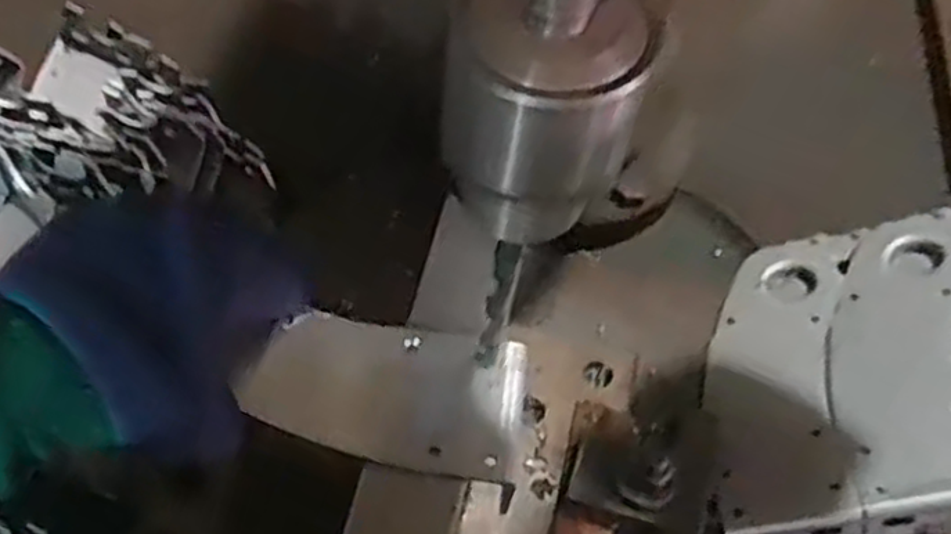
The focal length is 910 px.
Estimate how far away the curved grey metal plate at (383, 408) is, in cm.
36.1
